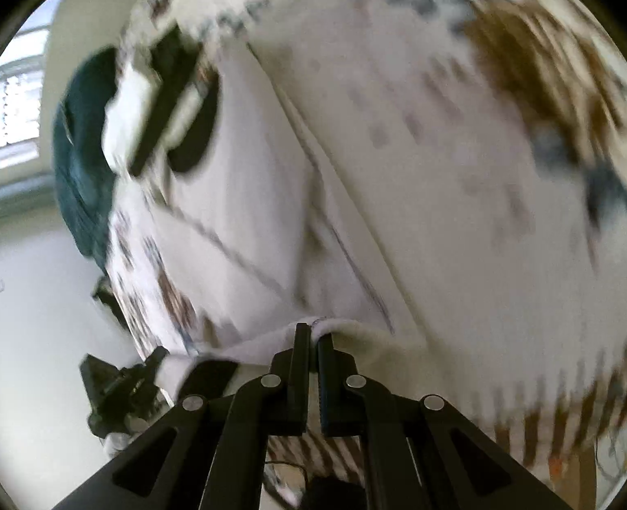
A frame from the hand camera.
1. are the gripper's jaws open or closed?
closed or almost closed
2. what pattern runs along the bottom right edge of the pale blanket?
stripes
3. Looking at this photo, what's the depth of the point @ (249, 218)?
The depth is 27.2 cm.
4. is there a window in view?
yes, there's a window in the top left corner.
